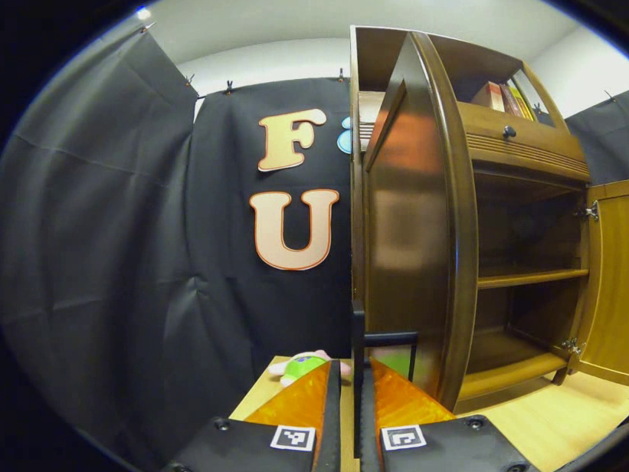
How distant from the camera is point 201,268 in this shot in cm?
85.0

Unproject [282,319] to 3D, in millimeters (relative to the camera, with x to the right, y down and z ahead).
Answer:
(-134, 371, 908)

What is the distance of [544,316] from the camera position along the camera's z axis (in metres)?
0.425

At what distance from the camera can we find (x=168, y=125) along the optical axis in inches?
28.72

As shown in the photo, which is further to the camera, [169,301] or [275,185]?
[275,185]

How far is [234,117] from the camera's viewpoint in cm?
99.0

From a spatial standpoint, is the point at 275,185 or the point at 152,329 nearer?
the point at 152,329

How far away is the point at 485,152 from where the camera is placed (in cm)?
32.4

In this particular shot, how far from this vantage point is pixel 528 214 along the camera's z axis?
551 mm

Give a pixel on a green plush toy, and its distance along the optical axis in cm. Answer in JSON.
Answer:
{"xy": [306, 364], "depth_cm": 55.7}

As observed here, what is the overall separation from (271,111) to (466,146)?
108.0cm

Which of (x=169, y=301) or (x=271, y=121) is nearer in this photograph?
(x=169, y=301)

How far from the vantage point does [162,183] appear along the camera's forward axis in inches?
28.10

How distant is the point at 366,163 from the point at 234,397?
3.456ft

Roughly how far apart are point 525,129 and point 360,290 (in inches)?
19.77

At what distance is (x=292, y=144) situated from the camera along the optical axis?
0.916 metres

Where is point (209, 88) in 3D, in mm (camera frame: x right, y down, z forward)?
(-632, -955, 1070)

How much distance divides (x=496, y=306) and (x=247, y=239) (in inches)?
37.36
